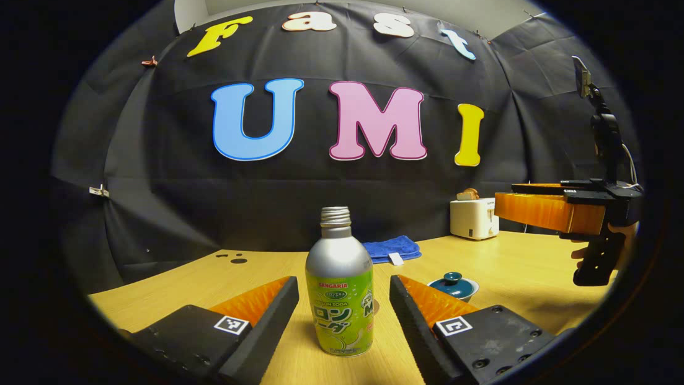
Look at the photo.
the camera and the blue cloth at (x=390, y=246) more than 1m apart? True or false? False.
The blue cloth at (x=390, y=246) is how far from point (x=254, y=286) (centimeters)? 42.2cm.
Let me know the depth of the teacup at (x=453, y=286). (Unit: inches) 8.2in.
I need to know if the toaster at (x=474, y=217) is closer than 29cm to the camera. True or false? False.
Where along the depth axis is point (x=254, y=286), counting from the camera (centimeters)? 34.5cm.
